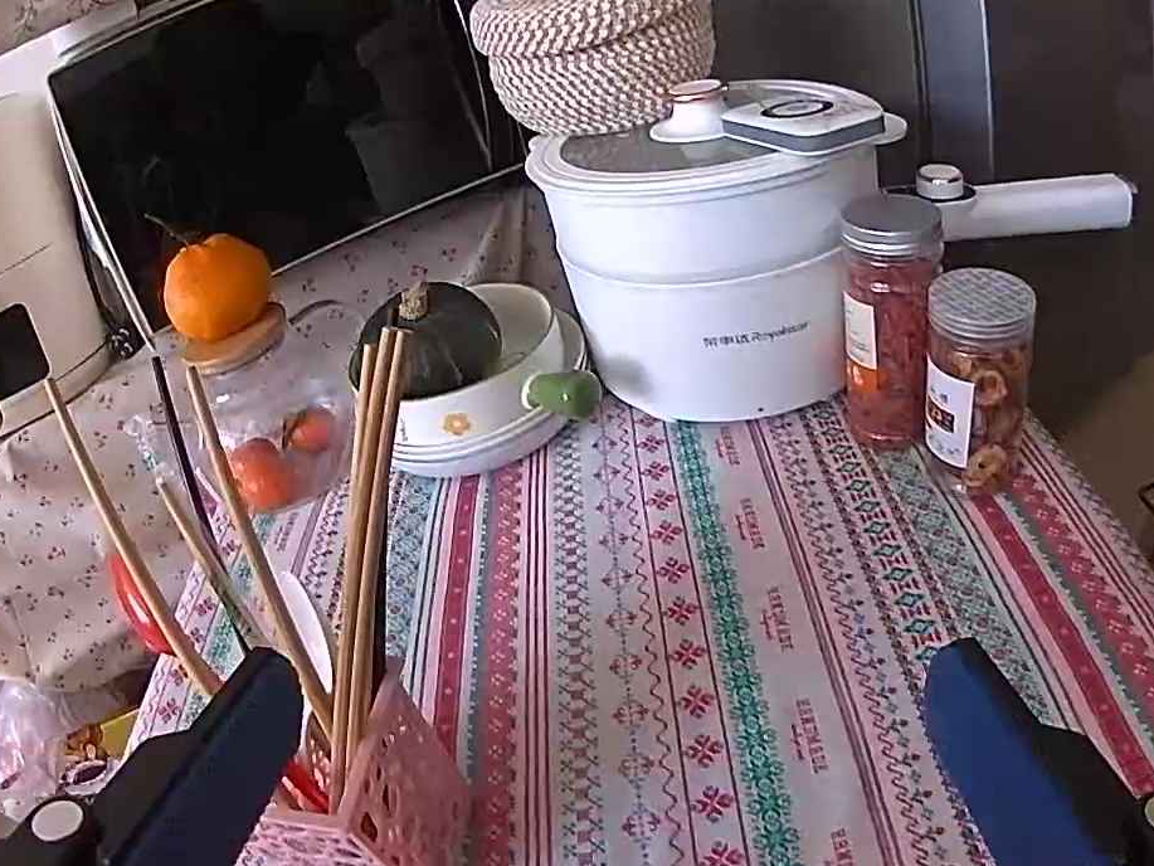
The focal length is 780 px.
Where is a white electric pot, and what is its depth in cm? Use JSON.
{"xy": [695, 252], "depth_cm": 42.1}
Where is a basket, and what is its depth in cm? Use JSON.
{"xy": [583, 42], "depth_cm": 43.0}
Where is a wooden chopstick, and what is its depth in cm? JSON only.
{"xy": [150, 593], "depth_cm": 24.5}
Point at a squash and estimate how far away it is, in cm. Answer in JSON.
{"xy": [457, 343], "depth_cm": 49.5}
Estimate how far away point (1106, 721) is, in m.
0.28
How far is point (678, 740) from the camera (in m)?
0.34
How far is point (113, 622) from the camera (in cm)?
62.3
